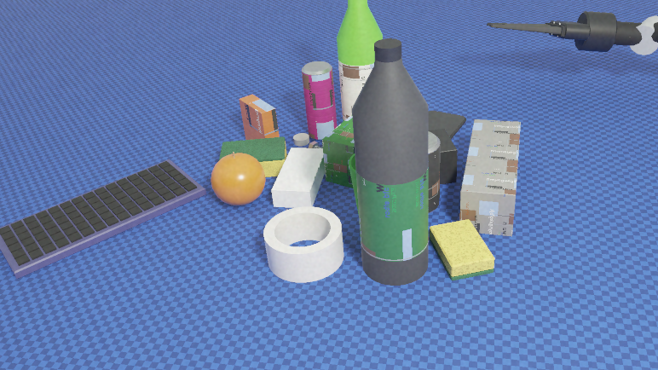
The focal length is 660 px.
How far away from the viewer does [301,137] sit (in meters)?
1.181

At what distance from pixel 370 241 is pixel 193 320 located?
0.242 m

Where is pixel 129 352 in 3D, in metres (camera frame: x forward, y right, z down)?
(0.793, -0.237, 0.200)

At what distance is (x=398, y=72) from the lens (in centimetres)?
72.4

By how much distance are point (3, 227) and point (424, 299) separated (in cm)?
64.4

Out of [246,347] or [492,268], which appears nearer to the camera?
[246,347]

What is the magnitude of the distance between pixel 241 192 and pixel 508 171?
388mm

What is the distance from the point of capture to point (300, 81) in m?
1.412

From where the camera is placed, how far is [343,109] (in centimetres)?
115.2

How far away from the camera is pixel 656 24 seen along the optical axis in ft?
3.729

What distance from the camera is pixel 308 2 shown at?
186.2cm

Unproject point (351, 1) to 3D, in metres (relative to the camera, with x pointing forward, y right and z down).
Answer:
(1.048, 0.036, -0.291)

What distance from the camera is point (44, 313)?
86.3cm

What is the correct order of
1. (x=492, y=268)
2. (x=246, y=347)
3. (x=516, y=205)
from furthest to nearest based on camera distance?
(x=516, y=205)
(x=492, y=268)
(x=246, y=347)

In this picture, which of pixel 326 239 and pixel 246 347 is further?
pixel 326 239

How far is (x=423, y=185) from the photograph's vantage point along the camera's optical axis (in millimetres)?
790

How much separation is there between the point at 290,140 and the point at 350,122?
167mm
